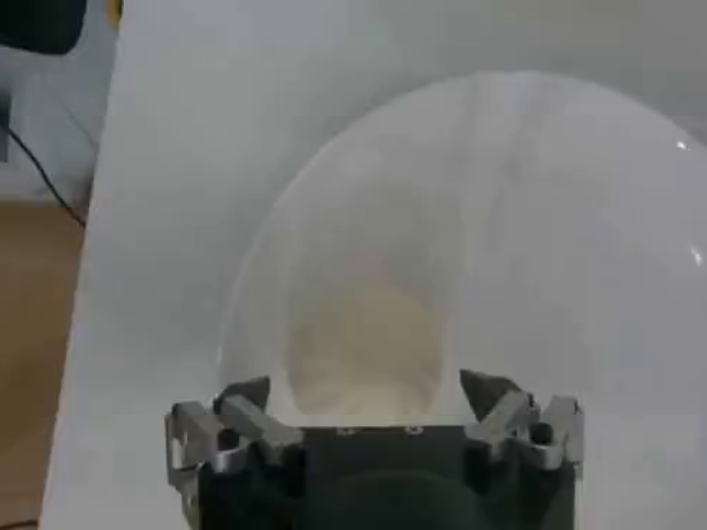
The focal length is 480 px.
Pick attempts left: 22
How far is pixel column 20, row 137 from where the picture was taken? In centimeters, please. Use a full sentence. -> The z-distance from the camera to pixel column 20, row 137 is 73.1cm.
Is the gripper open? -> Yes, it's open.
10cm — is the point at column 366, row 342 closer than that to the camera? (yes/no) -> no
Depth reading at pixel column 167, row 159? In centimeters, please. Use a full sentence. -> Pixel column 167, row 159 is at a depth of 24.4cm.
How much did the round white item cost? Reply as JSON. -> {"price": null, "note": "can't tell from the photo"}
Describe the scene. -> A dark gripper with two metal-jointed fingers is held open over a large, round, glossy white item on a pale tabletop. A blurry beige shape shows between the fingers. Past the table's left edge are a brown area, a dark cable and a dark object.
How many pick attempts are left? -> There are 22 pick attempts left.
